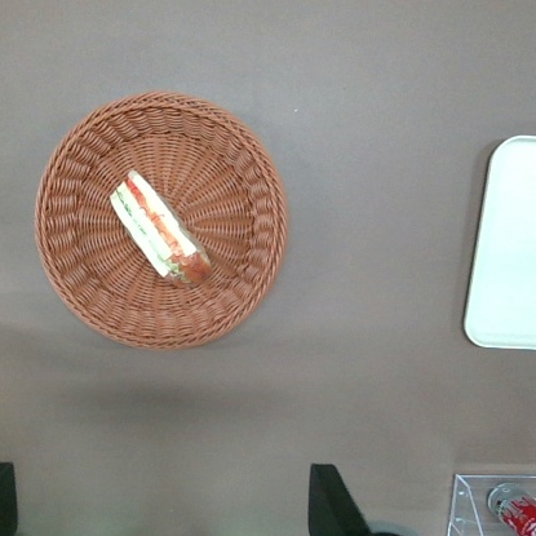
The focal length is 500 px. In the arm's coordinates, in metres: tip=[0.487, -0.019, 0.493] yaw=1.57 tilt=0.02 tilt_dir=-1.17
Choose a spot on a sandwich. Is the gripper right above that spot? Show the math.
Sandwich: pixel (159, 229)
Going straight down, the gripper lands at: (197, 287)
Gap right in the image ≈ -0.039 m
Gap up in the image ≈ 0.074 m
Image right, in the arm's axes = (cos(yaw), sin(yaw)) = (cos(1.57), sin(1.57)) = (0.001, 1.000)
Image up, in the arm's axes = (-sin(yaw), cos(yaw)) = (-1.000, 0.001)
Move = gap right · image right + gap up · image up = -0.039 · (0.001, 1.000) + 0.074 · (-1.000, 0.001) = (-0.074, -0.039) m
Target = tip + move = (0.487, -0.019) + (-0.074, -0.039) = (0.413, -0.058) m
Length of the move = √((-0.074)² + (-0.039)²) = 0.084 m
Lined up (within 0.02 m)? 0.084 ≥ 0.02, so no
